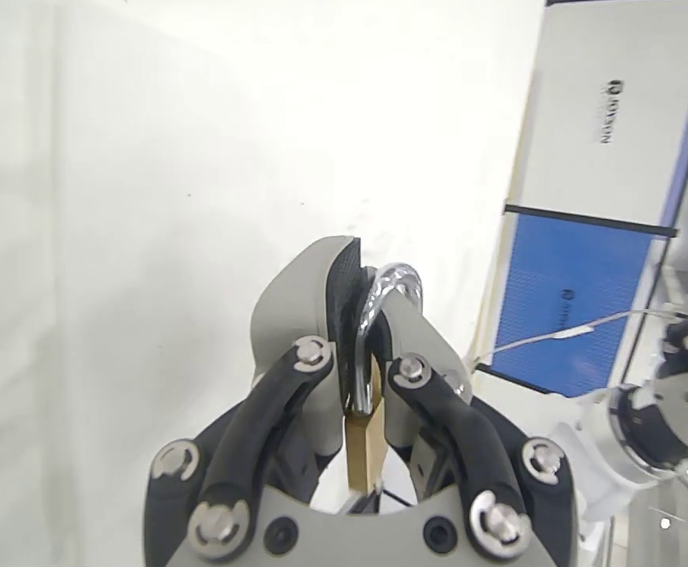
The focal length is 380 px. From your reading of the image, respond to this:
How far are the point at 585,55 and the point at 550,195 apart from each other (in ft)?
2.976

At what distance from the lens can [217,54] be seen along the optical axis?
129mm

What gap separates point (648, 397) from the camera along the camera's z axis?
25.8 cm

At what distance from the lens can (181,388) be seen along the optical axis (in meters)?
0.158

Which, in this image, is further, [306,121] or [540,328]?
[540,328]

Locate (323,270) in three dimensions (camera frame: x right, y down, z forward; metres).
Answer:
(-0.006, -0.004, 0.112)

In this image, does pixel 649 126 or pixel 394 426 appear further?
pixel 649 126

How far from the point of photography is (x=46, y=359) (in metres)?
0.116

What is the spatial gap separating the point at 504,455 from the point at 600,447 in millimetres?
293

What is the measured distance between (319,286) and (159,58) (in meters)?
0.087

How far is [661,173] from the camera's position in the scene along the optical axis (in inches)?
84.34

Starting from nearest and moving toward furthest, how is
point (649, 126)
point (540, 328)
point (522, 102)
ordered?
point (522, 102) < point (649, 126) < point (540, 328)

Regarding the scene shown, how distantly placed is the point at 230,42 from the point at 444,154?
20.1 centimetres

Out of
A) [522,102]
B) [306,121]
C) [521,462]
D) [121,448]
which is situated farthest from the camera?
[522,102]

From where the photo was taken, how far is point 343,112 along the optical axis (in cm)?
18.7

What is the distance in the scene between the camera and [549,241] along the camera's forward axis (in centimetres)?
273.3

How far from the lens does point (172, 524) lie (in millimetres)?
67

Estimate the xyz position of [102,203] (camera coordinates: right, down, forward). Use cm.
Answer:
(-7.3, -2.4, 11.6)

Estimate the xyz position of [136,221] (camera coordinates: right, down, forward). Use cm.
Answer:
(-6.8, -2.0, 12.6)

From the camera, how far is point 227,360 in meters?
0.174

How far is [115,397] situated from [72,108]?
3.73 inches

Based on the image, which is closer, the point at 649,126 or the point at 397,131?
the point at 397,131

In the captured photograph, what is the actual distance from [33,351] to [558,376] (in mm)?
3496
